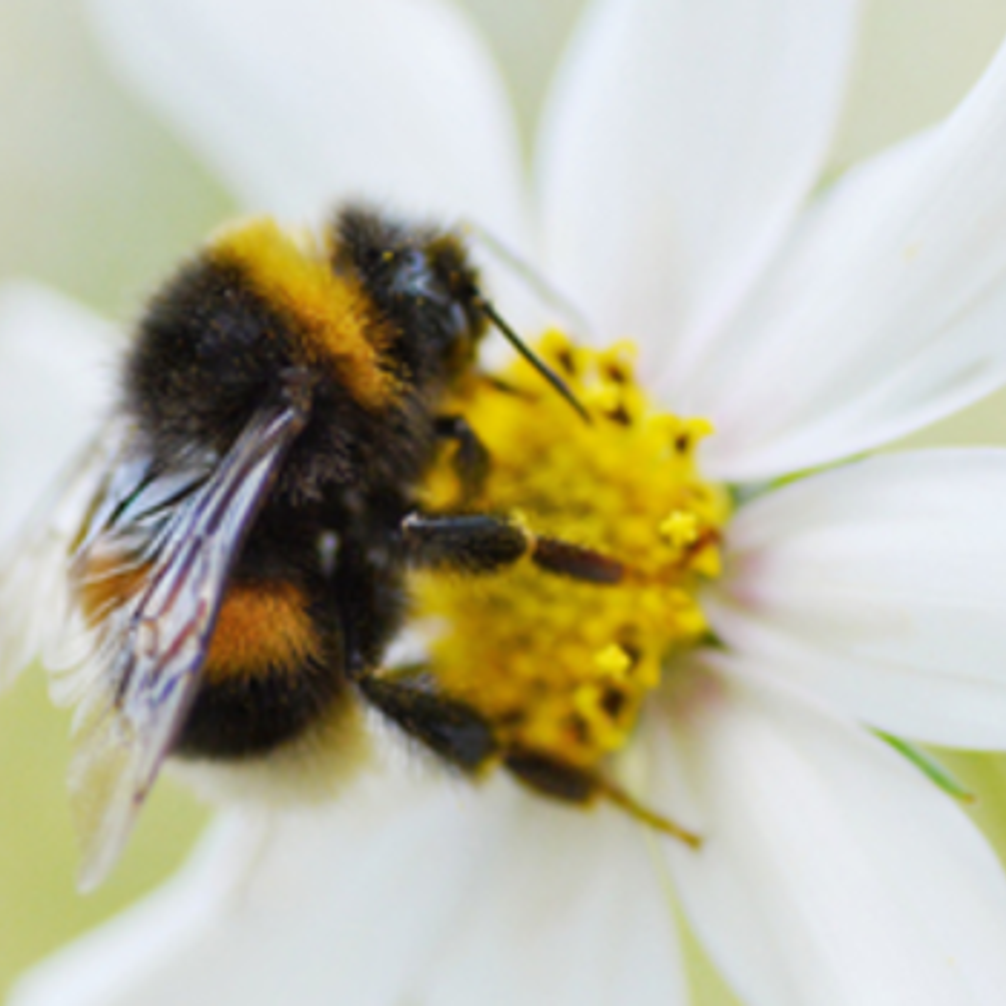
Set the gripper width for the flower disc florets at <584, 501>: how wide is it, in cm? ~1.0 cm
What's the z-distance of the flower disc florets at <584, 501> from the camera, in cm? ~6.2 cm
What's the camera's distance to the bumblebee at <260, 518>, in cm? ~5.6 cm
